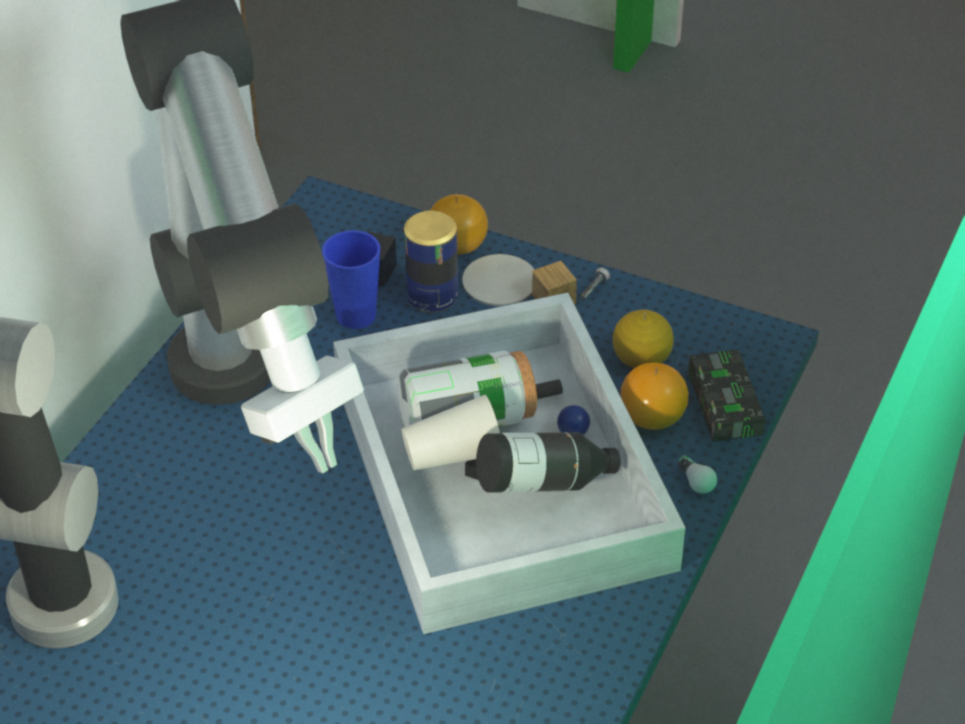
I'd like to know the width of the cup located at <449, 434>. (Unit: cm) 6
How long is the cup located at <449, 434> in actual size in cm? 11
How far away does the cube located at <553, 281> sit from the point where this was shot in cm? 237
